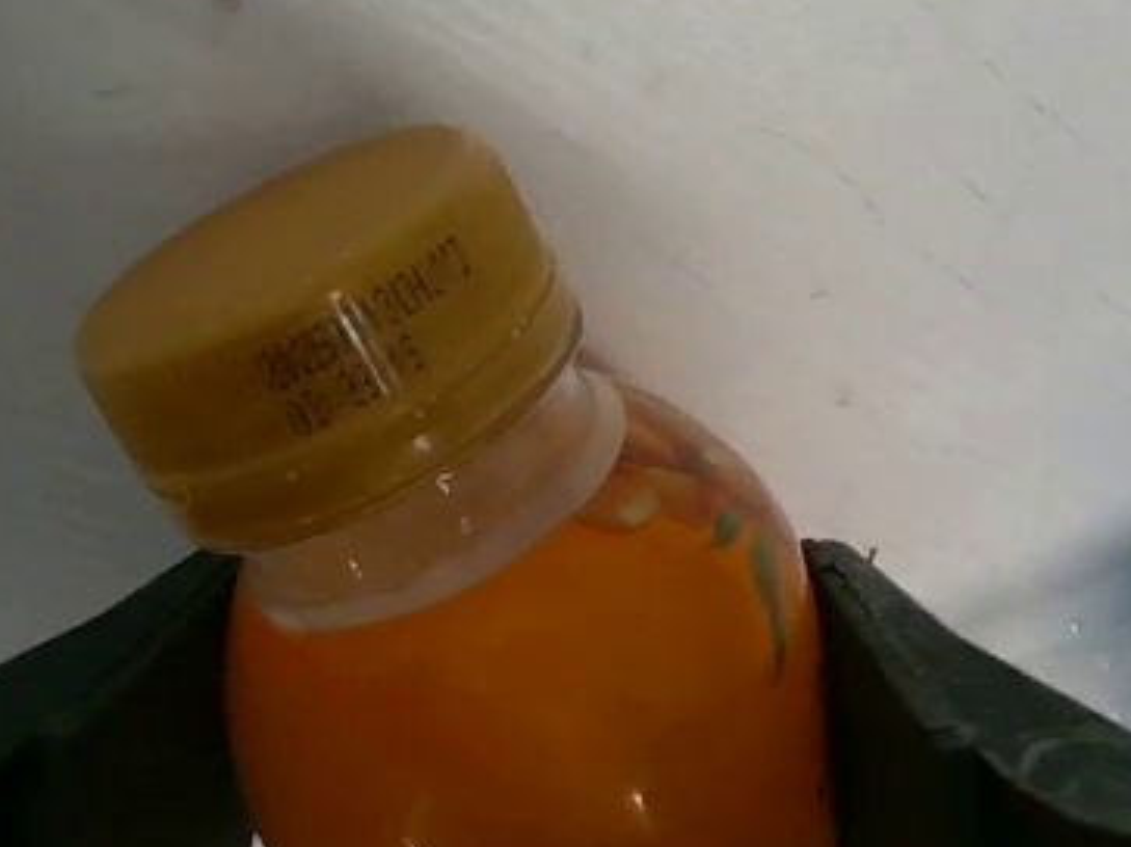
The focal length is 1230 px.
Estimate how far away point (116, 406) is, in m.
0.101
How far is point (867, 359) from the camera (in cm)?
15.9
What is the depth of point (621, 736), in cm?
10.2
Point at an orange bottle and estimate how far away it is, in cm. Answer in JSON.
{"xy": [524, 633], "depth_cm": 10.2}
